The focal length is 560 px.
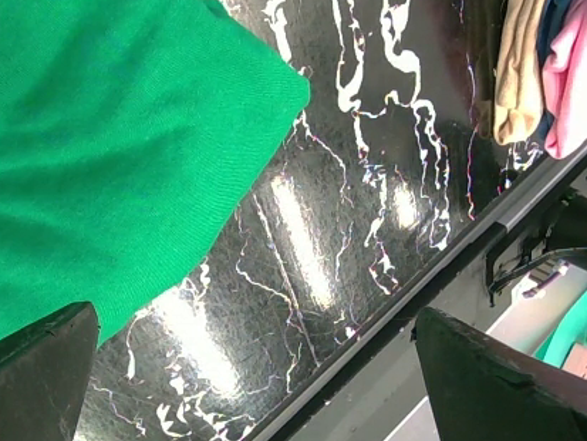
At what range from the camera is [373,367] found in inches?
17.51

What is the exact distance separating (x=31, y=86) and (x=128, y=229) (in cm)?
5.6

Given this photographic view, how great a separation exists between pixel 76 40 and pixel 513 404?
14.7cm

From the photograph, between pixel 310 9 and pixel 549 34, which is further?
pixel 549 34

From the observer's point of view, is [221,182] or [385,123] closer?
[221,182]

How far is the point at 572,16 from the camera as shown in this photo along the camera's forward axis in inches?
13.19

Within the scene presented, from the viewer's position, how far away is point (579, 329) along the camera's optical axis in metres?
0.784

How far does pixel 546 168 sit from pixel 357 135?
0.272 meters

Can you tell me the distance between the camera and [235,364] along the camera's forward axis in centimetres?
33.1

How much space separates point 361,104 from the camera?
0.315 metres

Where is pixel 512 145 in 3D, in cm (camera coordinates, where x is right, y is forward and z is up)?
(17.3, 45.1, 5.9)

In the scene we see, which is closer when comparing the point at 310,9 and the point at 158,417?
the point at 310,9

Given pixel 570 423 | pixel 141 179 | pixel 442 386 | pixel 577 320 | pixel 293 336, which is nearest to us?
pixel 570 423

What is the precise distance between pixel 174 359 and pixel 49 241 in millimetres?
136

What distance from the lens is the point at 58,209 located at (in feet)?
0.586

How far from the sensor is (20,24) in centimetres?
15.0

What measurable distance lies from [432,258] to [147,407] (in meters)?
0.249

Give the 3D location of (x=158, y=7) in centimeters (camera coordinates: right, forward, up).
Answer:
(-4.0, 16.5, 6.3)

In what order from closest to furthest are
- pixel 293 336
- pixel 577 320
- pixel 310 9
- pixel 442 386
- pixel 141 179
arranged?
pixel 442 386
pixel 141 179
pixel 310 9
pixel 293 336
pixel 577 320

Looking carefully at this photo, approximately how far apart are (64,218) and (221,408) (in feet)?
0.662

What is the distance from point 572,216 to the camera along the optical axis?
0.516 m

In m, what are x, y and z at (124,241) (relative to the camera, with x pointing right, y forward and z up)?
(-0.059, 0.190, -0.007)

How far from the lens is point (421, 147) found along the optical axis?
0.368 metres
